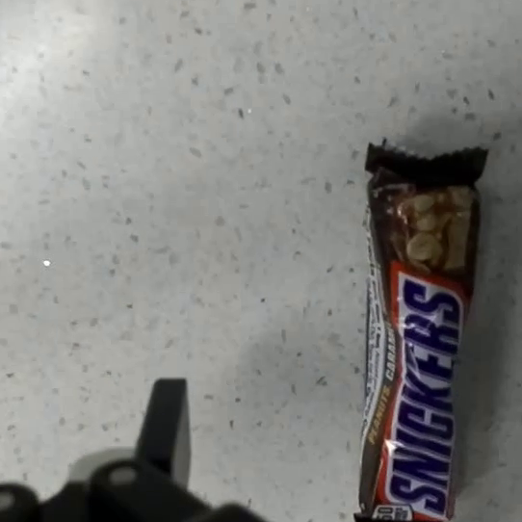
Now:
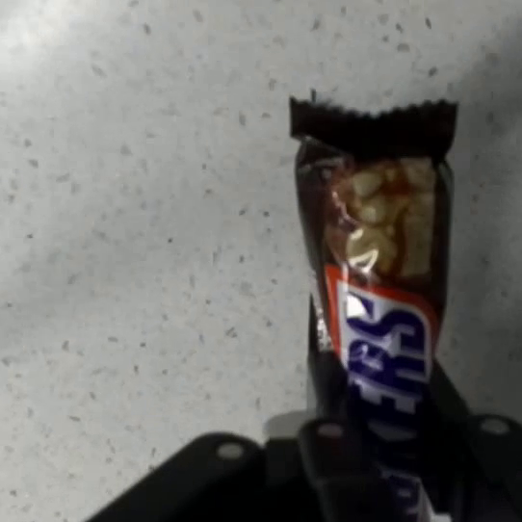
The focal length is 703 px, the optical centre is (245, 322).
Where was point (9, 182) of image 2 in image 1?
[112, 257]
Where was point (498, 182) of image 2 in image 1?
out of view
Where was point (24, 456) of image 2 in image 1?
hidden
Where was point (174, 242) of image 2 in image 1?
[268, 301]
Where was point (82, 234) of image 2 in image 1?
[181, 300]
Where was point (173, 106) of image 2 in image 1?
[266, 179]
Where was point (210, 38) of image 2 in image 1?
[298, 118]
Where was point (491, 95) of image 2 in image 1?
out of view
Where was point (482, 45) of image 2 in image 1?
out of view
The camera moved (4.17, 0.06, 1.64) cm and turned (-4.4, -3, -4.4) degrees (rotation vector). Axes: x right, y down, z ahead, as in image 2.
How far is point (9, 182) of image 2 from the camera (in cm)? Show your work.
Match in image 1: (112, 257)
Lens distortion: small
Without the rotation = (112, 257) rotated by (4.4, 3, 4.4) degrees = (156, 194)
Disparity in x = 156 - 9 = 147 px
Pixels from centre = 156 - 245 = -89 px
Depth = (focal length * move right - pixels from centre * move ahead) / disparity = (703 * 4.17 - (-89) * 1.64) / 147 = (2931.51 - (-145.96)) / 147 = 3077.47 / 147 = 20.9 cm
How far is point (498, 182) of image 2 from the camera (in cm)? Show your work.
Match in image 1: out of view, so can't triangulate
Depth by eye ≈ 19.4 cm
